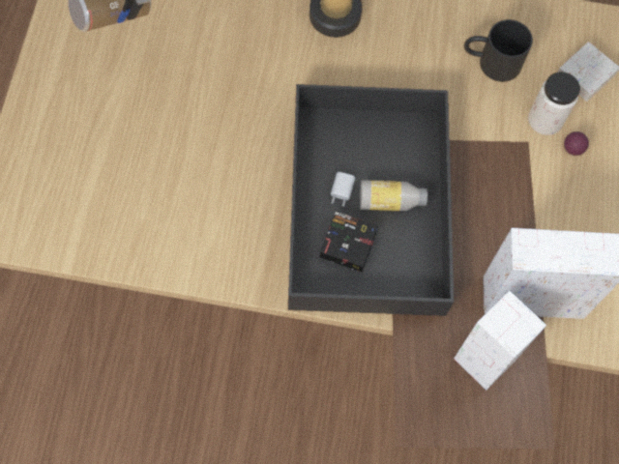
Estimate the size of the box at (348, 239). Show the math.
Actual size ~ 8.1 cm
Edge pixels: (340, 264), (356, 219)
Size in the image = sqrt((356 - 340)**2 + (264 - 219)**2) = 48 px
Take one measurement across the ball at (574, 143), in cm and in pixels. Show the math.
Actual size ~ 4.0 cm
Edge pixels: (564, 143), (588, 143)
Size in the image = 588 - 564 = 24 px
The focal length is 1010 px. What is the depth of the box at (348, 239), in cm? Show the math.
Distance from the camera = focal length * actual size / size in the image = 1010 * 8.1 / 48 = 170.4 cm
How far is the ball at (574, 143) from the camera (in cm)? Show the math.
Distance from the camera = focal length * actual size / size in the image = 1010 * 4.0 / 24 = 168.3 cm
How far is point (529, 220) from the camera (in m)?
1.72
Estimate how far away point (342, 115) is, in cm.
177.6
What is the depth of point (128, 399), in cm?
224.3
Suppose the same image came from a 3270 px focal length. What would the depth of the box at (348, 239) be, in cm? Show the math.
Distance from the camera = focal length * actual size / size in the image = 3270 * 8.1 / 48 = 551.8 cm
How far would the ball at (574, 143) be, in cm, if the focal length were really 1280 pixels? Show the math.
Distance from the camera = focal length * actual size / size in the image = 1280 * 4.0 / 24 = 213.3 cm
